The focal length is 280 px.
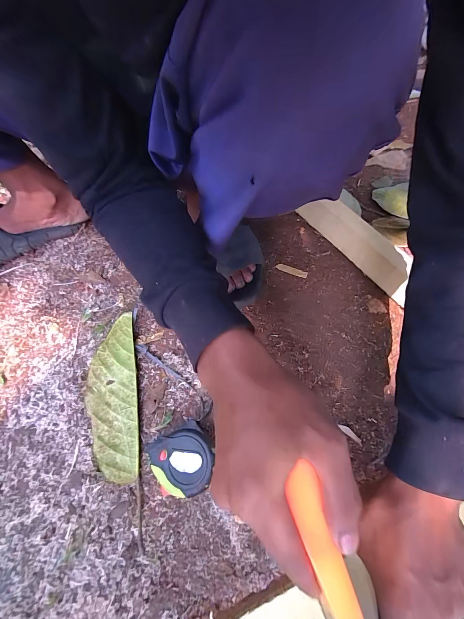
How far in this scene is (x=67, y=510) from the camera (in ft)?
1.181

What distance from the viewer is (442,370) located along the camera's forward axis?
239mm

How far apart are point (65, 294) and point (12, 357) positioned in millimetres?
128

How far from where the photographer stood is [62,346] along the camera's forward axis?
46.2cm

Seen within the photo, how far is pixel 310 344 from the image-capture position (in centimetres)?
45.8

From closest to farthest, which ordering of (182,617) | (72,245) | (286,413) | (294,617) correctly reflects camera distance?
(286,413), (294,617), (182,617), (72,245)

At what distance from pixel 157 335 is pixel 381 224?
19.24 inches

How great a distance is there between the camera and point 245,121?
6.54 inches

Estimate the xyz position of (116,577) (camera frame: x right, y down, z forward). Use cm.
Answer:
(-13.5, 31.3, 32.8)

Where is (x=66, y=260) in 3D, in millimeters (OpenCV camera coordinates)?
(-316, -93, 536)

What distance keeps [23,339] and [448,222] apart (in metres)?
0.589

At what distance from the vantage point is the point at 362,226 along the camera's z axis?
19.06 inches

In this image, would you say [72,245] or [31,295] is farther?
[72,245]

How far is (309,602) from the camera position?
0.762 feet

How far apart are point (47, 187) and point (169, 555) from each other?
0.585 m

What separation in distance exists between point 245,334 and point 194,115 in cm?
16.8

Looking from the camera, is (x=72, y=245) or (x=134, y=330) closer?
(x=134, y=330)

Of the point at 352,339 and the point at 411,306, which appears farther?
the point at 352,339

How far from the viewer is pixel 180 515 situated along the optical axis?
0.356 metres

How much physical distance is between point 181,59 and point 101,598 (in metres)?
0.519

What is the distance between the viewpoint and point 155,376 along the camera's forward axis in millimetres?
435

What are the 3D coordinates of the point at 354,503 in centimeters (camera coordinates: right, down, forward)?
(6.7, 10.6, 15.4)

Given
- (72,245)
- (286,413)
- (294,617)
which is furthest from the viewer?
(72,245)
